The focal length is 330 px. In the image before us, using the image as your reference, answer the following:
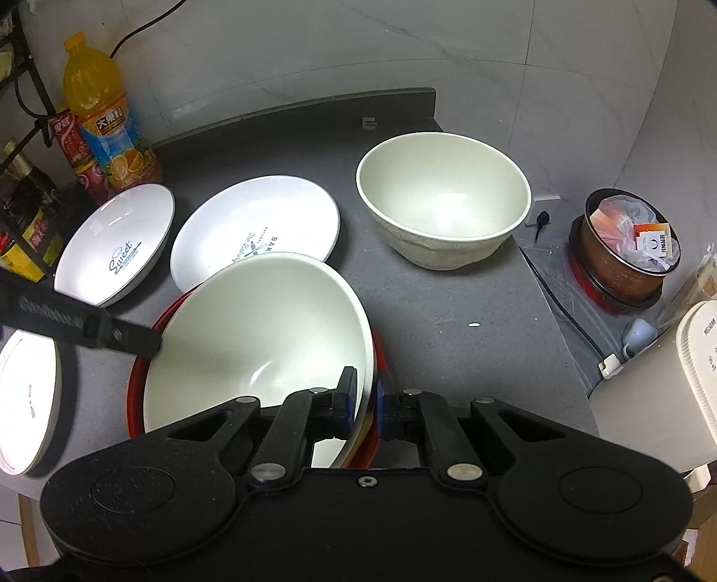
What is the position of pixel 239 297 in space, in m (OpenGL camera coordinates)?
(-0.073, 0.000, -0.183)

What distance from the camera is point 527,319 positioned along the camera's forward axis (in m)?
0.24

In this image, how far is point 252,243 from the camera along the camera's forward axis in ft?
0.96

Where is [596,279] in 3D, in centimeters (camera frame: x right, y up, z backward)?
(39.2, 3.2, -46.1)

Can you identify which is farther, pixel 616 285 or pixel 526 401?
pixel 616 285

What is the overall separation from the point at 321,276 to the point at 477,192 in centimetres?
19.1

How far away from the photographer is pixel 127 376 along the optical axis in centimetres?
22.1

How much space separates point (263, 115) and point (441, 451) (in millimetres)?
449

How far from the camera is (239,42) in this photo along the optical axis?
0.974ft

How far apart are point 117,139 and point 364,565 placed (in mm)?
452

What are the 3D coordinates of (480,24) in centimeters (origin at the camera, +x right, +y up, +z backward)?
(15.4, 36.6, -30.8)

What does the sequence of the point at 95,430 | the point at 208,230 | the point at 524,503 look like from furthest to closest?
1. the point at 208,230
2. the point at 95,430
3. the point at 524,503

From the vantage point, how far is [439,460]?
0.06 meters

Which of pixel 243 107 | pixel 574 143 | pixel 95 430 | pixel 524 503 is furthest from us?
pixel 574 143

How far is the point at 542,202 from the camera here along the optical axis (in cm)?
60.2

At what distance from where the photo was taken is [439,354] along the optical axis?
0.767 feet

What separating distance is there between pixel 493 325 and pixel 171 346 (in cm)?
22.2

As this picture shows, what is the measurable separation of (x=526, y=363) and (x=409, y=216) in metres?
0.17

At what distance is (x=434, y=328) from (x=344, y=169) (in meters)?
0.21

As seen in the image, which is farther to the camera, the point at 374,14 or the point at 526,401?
the point at 374,14

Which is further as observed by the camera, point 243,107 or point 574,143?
point 574,143

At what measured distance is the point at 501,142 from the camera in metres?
0.48

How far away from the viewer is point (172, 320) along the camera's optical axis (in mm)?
164
